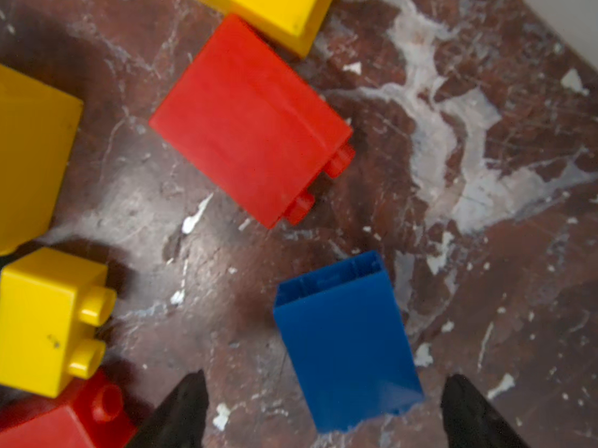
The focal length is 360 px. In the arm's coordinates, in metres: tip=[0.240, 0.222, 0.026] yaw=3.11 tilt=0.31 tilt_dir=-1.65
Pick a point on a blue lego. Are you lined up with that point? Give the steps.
Blue lego: at (347, 343)
Going straight down, the gripper lands at: (323, 379)
Offset right in the image ≈ 0.007 m
Offset up in the image ≈ 0.010 m
Image right, in the arm's axes = (cos(yaw), sin(yaw)) = (cos(3.11), sin(3.11)) = (-1.000, 0.032)
Image up, in the arm's axes = (-sin(yaw), cos(yaw)) = (-0.032, -1.000)
Move = offset right × image right + offset up × image up = 0.007 × (-1.000, 0.032) + 0.010 × (-0.032, -1.000) = (-0.007, -0.010) m
Target = tip + move = (0.240, 0.222) + (-0.007, -0.010) = (0.233, 0.212) m
Distance to move = √((-0.007)² + (-0.010)²) = 0.012 m
Lined up (within 0.02 m)? 0.012 < 0.02, so yes
